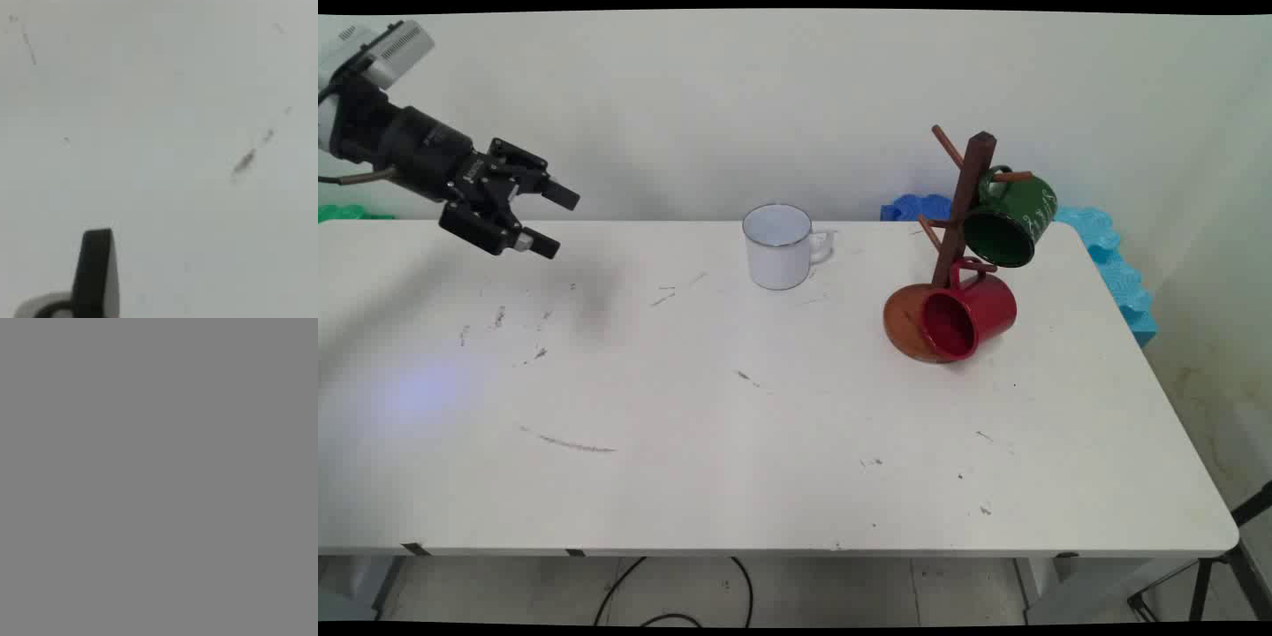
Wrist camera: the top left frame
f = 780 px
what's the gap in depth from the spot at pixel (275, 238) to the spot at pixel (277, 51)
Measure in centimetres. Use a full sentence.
The spot at pixel (277, 51) is farther from the camera than the spot at pixel (275, 238) by 7.6 cm.
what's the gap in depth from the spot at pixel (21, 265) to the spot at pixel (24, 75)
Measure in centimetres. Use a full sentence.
The spot at pixel (24, 75) is farther from the camera than the spot at pixel (21, 265) by 7.3 cm.
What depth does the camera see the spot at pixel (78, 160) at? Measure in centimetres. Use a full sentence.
The depth of the spot at pixel (78, 160) is 49.0 cm.
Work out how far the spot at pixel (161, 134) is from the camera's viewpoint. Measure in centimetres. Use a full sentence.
The distance from the camera to the spot at pixel (161, 134) is 50.1 cm.
